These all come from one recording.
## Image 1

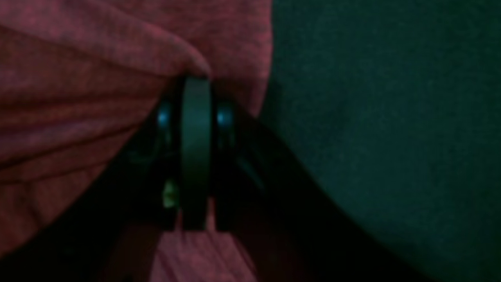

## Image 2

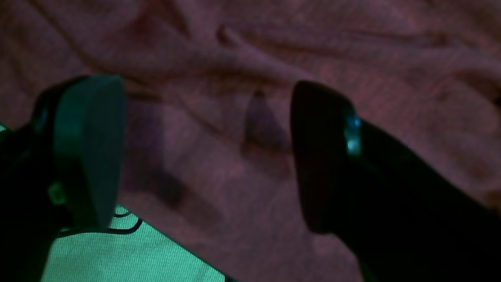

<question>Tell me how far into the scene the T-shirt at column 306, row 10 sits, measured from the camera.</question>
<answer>approx. 13.6 cm</answer>
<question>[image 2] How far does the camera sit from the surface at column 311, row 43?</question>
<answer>approx. 13.9 cm</answer>
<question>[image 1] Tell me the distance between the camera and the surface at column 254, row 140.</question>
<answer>approx. 8.5 cm</answer>
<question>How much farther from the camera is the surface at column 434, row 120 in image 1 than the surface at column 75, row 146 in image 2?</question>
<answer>8.3 cm</answer>
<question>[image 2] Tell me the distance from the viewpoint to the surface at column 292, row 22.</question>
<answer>approx. 13.7 cm</answer>
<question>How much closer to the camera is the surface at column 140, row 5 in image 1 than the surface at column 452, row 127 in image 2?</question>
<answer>5.1 cm</answer>
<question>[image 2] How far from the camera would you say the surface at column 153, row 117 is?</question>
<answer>approx. 14.5 cm</answer>
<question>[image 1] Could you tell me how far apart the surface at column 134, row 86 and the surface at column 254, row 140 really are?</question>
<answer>approx. 5.0 cm</answer>
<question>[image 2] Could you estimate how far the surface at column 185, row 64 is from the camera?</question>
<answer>approx. 13.8 cm</answer>
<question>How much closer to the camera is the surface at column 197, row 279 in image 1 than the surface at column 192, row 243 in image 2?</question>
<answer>2.8 cm</answer>
